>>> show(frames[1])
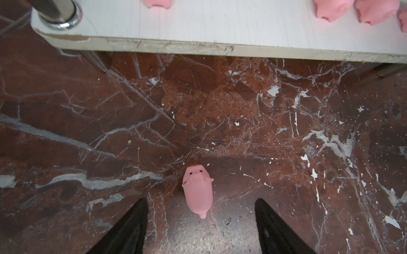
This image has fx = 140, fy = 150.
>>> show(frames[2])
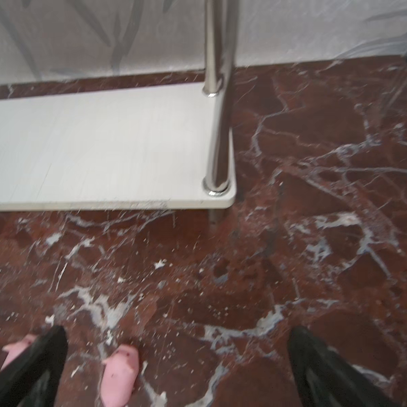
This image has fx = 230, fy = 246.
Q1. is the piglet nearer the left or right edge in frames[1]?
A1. right

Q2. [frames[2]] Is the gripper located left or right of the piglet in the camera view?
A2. right

